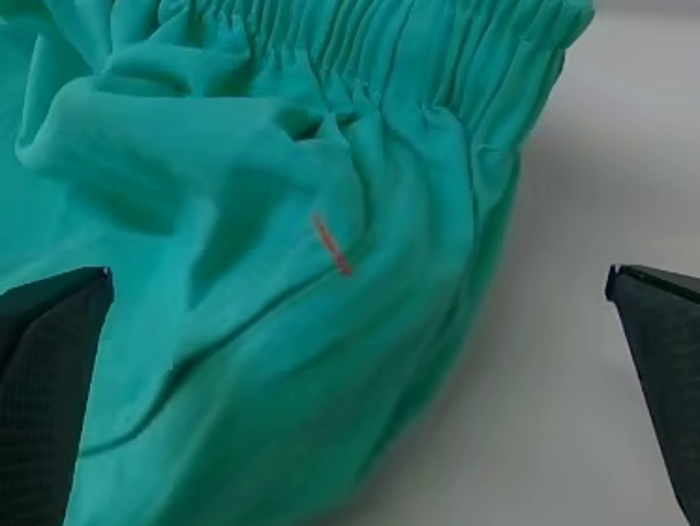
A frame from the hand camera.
| point x=507, y=89 observed depth | 130 millimetres. |
| more remote of point x=60, y=209 and point x=303, y=286 | Point x=60, y=209. |
| range to point x=475, y=62 | 131 millimetres. |
| point x=271, y=106 to point x=156, y=149 dist | 21 millimetres. |
| point x=156, y=149 z distance from camera | 126 millimetres. |
| point x=271, y=106 depth value | 127 millimetres. |
| point x=304, y=464 distance to camera | 113 millimetres. |
